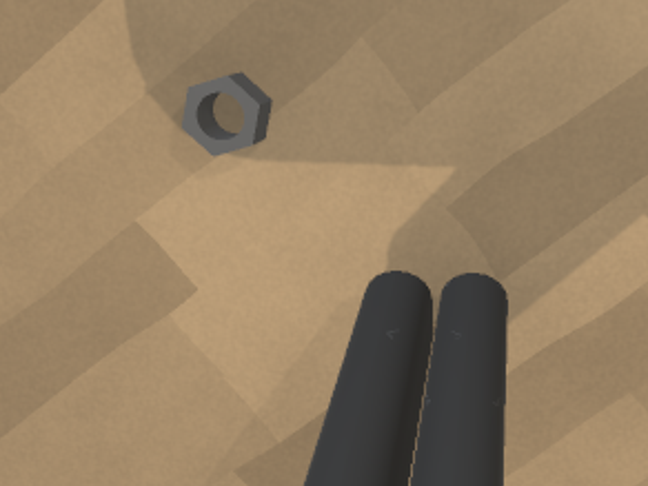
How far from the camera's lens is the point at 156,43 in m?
0.10

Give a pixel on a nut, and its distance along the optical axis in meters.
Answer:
[207,123], 0.102 meters

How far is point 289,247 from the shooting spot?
0.11 m

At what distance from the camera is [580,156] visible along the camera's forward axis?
92 mm

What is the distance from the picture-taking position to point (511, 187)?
0.314 ft
